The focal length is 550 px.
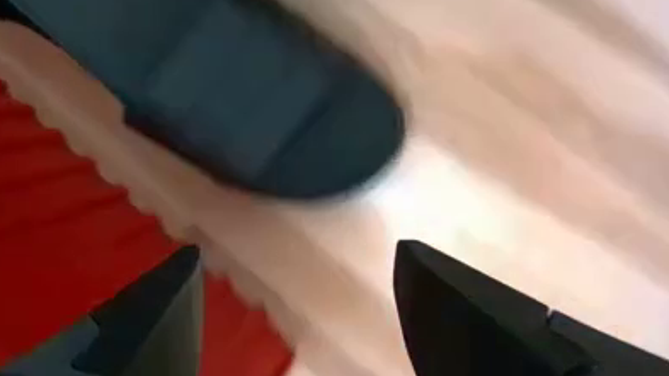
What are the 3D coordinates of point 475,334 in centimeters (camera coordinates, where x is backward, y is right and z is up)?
(-8.0, 1.9, -2.0)

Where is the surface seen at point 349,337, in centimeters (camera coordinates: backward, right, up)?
(-35.8, 0.8, -9.5)

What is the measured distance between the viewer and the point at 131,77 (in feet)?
0.884

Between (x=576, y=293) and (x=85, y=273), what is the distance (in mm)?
261

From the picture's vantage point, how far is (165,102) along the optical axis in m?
0.259

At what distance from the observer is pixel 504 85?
1.004ft

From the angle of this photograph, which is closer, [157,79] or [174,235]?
[157,79]

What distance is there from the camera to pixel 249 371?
1.002ft

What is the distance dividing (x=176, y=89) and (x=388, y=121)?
0.116 m

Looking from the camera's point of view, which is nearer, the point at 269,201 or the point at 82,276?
the point at 82,276

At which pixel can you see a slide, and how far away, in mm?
(165, 33), 266 mm

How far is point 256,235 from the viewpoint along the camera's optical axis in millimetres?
358

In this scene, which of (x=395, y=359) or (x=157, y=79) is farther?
(x=395, y=359)

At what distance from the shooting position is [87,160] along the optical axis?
1.205ft

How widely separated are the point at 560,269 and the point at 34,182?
301 millimetres

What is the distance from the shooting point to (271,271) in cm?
36.2

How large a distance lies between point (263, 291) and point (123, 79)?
0.168 metres

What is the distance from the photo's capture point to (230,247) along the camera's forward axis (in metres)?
0.365
